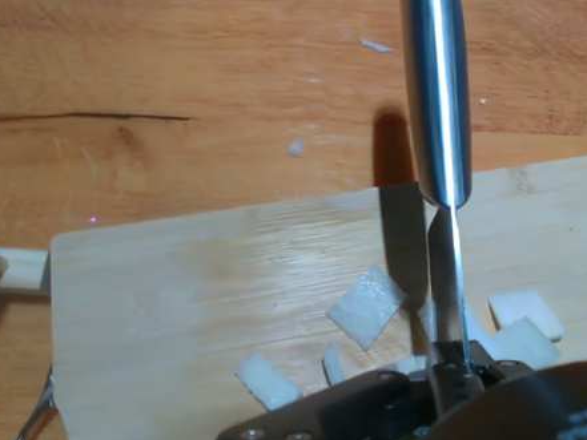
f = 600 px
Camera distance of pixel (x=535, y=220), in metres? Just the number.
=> 0.300
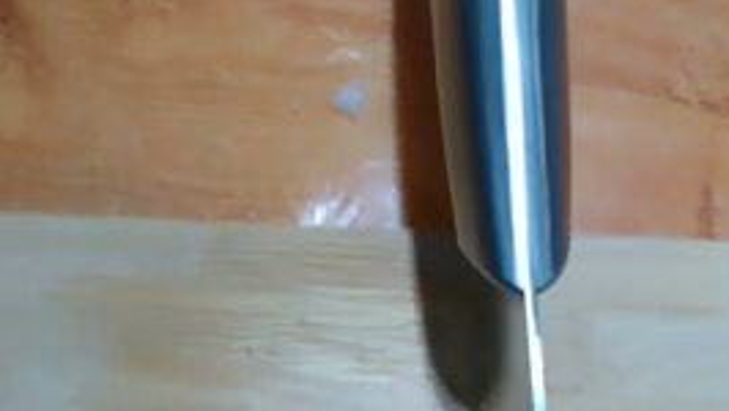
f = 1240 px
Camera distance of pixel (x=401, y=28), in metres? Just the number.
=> 0.316
